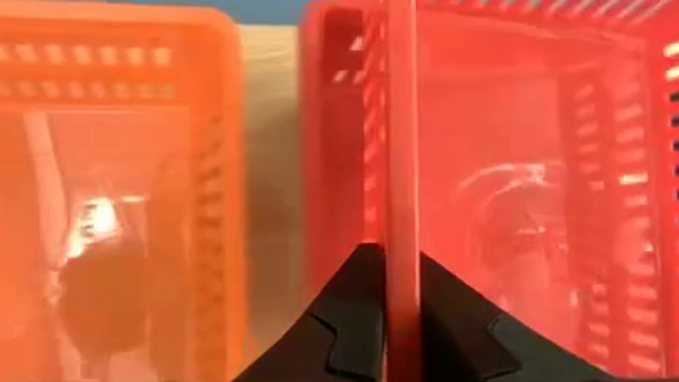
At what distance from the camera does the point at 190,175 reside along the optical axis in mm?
204

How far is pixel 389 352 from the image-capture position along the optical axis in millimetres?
79

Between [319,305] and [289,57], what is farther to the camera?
[289,57]

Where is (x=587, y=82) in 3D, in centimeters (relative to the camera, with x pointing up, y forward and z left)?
(4.2, 20.8, -9.6)

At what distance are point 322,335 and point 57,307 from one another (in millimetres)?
158

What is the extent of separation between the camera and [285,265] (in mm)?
211

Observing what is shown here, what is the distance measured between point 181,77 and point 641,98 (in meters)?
0.173

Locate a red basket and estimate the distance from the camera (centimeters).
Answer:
(575, 170), 20.6 centimeters

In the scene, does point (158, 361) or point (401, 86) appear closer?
point (401, 86)

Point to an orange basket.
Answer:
(15,201)

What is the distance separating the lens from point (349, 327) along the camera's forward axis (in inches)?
2.77

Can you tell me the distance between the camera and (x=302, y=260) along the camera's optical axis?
0.212 metres

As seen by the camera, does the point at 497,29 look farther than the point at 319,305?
Yes

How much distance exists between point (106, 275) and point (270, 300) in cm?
6.0

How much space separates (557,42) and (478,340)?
0.171 meters

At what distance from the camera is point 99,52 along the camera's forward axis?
0.158 m

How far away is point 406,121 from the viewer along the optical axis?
0.088 meters

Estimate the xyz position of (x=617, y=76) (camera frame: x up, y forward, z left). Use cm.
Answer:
(4.5, 21.0, -10.9)

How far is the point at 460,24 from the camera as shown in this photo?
0.654 ft
